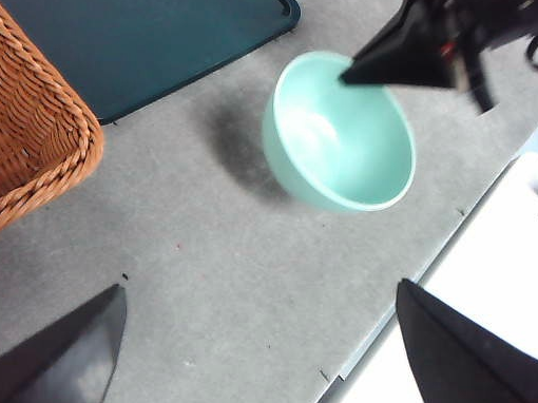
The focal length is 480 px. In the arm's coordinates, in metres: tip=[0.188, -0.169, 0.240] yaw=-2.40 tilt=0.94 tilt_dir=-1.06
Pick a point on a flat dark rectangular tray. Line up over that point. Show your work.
Flat dark rectangular tray: at (130, 15)
Spot straight below the gripper: (161, 402)
Error right in the image: about -0.064 m
Error up in the image: about 0.307 m
Image right, in the arm's axes = (cos(yaw), sin(yaw)) = (cos(-2.40), sin(-2.40)) = (-0.737, -0.675)
Image up, in the arm's axes = (-sin(yaw), cos(yaw)) = (0.675, -0.737)
Move = error right * image right + error up * image up = -0.064 * (-0.737, -0.675) + 0.307 * (0.675, -0.737) = (0.254, -0.183) m
Goal = tip + move = (0.188, -0.169) + (0.254, -0.183) = (0.442, -0.352) m
Distance to move = sqrt(0.254^2 + (-0.183)^2) = 0.313 m
Lined up already (within 0.02 m)? 0.313 >= 0.02, so no
